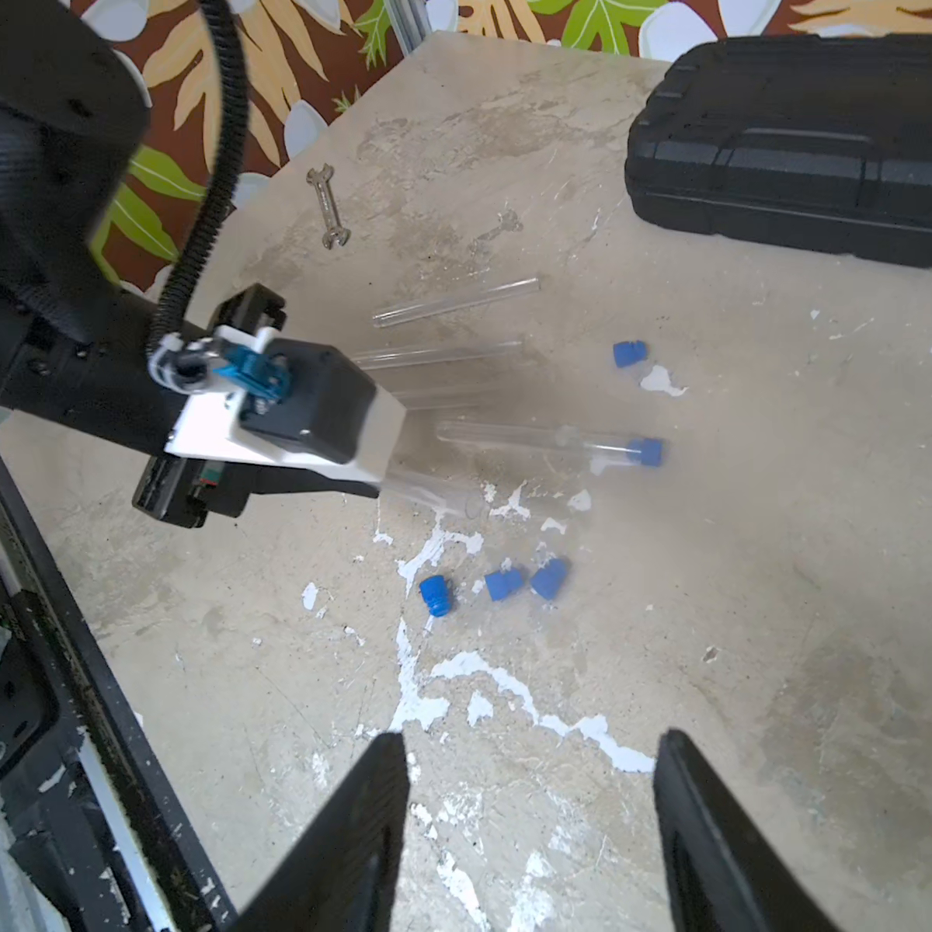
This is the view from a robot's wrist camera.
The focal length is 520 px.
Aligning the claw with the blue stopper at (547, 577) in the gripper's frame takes 0.01 m to the right and 0.10 m down.
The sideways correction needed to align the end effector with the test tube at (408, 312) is 0.11 m to the left.
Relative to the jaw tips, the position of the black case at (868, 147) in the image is higher.
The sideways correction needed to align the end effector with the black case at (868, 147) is 0.21 m to the right.
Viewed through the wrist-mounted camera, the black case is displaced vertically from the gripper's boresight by 0.11 m up.
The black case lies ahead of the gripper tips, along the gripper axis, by 0.30 m.
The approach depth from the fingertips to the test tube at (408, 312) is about 0.40 m.
